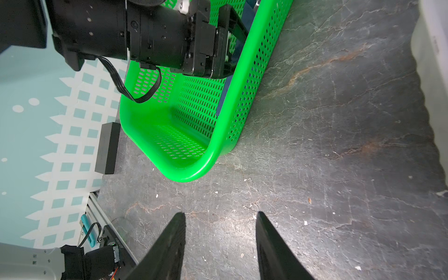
I need the approach-axis distance from the fingertips to the green basket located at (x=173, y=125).
A. 25.6 cm
B. 75.8 cm
C. 44.0 cm
=> A. 25.6 cm
Sideways distance, fingertips to the green basket?
A. 9.9 cm to the right
B. 9.9 cm to the left
=> B. 9.9 cm to the left
